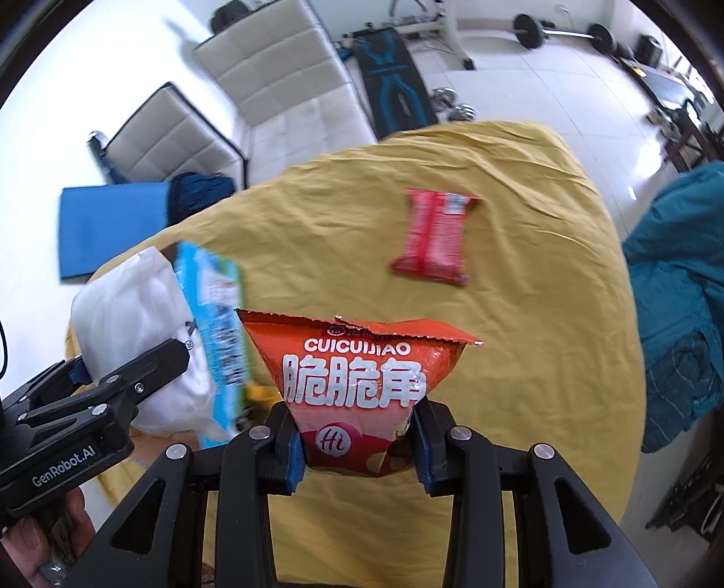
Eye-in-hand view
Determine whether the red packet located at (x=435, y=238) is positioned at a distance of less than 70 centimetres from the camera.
Yes.
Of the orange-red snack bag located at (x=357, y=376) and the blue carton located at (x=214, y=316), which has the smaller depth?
The orange-red snack bag.
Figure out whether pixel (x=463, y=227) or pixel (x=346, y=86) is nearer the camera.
Pixel (x=463, y=227).
